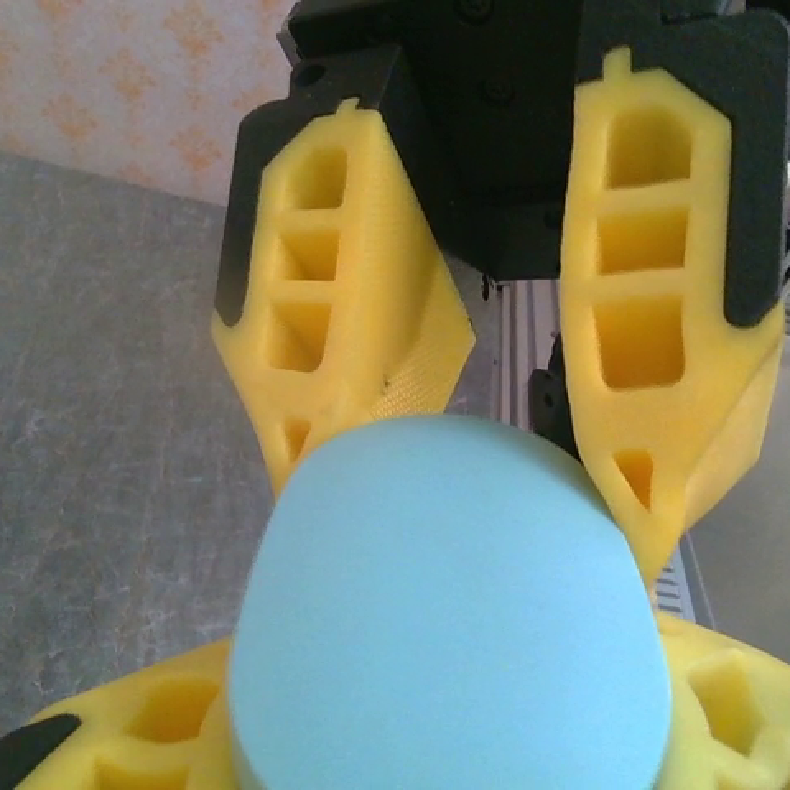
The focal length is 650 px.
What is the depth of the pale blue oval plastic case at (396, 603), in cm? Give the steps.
Real span: about 4.2 cm
Endpoints: (244, 603), (647, 603)
Span in the image = 647 - 244 = 403 px
Distance from the camera = focal length * real span / span in the image = 650 * 4.2 / 403 = 6.8 cm
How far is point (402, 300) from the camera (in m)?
0.106
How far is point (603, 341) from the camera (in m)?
0.082
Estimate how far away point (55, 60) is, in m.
0.675
